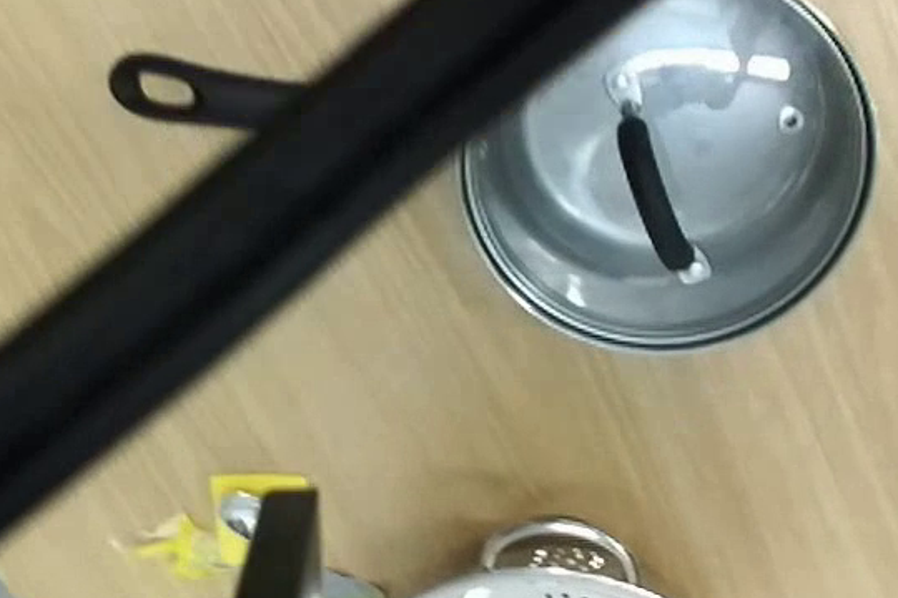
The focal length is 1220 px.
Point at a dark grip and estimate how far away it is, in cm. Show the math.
Pixel: (641, 163)
Edges: (622, 116), (682, 271)
Size in the image = sqrt((682 - 622)^2 + (271 - 116)^2) = 166 px
Real size: about 6.6 cm
Depth = focal length * real size / size in the image = 1220 * 6.6 / 166 = 48.5 cm
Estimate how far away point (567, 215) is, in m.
0.626
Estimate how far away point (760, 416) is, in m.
0.672
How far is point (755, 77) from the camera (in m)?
0.583
